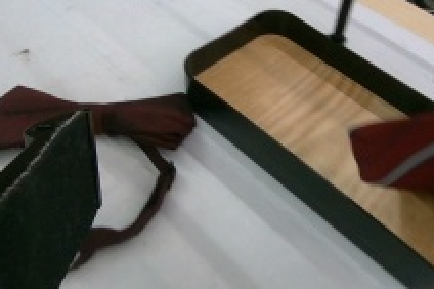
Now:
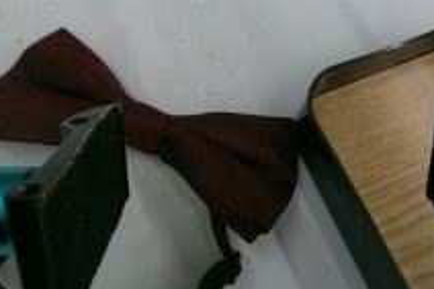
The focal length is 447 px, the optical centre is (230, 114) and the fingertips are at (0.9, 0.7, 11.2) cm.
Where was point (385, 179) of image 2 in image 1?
[250, 105]
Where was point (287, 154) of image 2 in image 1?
[186, 111]
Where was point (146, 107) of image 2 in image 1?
[88, 105]
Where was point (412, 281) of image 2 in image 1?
[285, 149]
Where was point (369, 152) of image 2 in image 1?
[236, 96]
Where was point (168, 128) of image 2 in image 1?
[106, 109]
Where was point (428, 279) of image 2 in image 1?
[294, 145]
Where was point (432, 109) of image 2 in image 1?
[266, 65]
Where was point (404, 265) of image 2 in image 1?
[277, 143]
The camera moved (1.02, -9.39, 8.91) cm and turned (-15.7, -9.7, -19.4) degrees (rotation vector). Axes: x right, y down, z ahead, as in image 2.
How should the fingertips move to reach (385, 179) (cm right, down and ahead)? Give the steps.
In image 1: (250, 105)
Lens distortion: small
Without the rotation = (250, 105) rotated by (15.7, 9.7, 19.4) degrees = (352, 0)
Disparity in y = 0 − 179 = -179 px
Pixels from centre = 0 − 114 = -114 px
Depth = (focal length × move down − pixels from centre × move ahead) ÷ disparity = (447 × (-9.39) − (-114) × 8.91) ÷ (-179) = (-4197.33 − (-1015.74)) ÷ (-179) = -3181.59 ÷ (-179) = 17.8 cm
Right of the camera = (x − centre x) × depth ÷ focal length = (385 − 230) × 17.8 ÷ 447 = 6.2 cm
Down from the camera = (y − centre y) × depth ÷ focal length = (179 − 114) × 17.8 ÷ 447 = 2.6 cm
From the fingertips = (right, down, depth) − fingertips = (6.2, 2.6, 17.8) − (0.9, 0.7, 11.2) = (5.3, 1.9, 6.6) cm
Is that point where the fingertips would close? no
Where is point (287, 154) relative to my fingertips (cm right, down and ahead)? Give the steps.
In image 1: (186, 111)
Lens distortion: small
Without the rotation = (186, 111) rotated by (15.7, 9.7, 19.4) degrees = (286, -15)
Disparity in y = -15 − 154 = -169 px
Pixels from centre = -15 − 114 = -129 px
Depth = (focal length × move down − pixels from centre × move ahead) ÷ disparity = (447 × (-9.39) − (-129) × 8.91) ÷ (-169) = (-4197.33 − (-1149.39)) ÷ (-169) = -3047.94 ÷ (-169) = 18.0 cm
Right of the camera = (x − centre x) × depth ÷ focal length = (287 − 230) × 18.0 ÷ 447 = 2.3 cm
Down from the camera = (y − centre y) × depth ÷ focal length = (154 − 114) × 18.0 ÷ 447 = 1.6 cm
From the fingertips = (right, down, depth) − fingertips = (2.3, 1.6, 18.0) − (0.9, 0.7, 11.2) = (1.4, 0.9, 6.8) cm
Is that point where the fingertips would close? no
